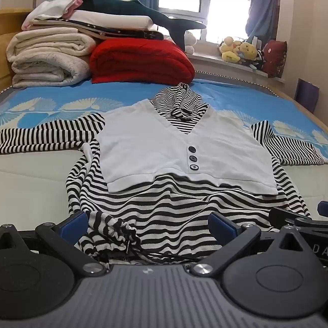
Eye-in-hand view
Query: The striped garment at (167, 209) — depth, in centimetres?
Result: The striped garment at (167, 209) sits about 30.4 centimetres away.
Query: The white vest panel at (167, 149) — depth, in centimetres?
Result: The white vest panel at (167, 149) sits about 45.9 centimetres away.
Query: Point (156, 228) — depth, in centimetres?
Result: Point (156, 228) sits about 27.9 centimetres away.
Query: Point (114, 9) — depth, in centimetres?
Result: Point (114, 9) sits about 84.6 centimetres away.
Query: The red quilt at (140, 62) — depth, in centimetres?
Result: The red quilt at (140, 62) sits about 87.4 centimetres away.
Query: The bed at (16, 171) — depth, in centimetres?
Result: The bed at (16, 171) sits about 34.3 centimetres away.
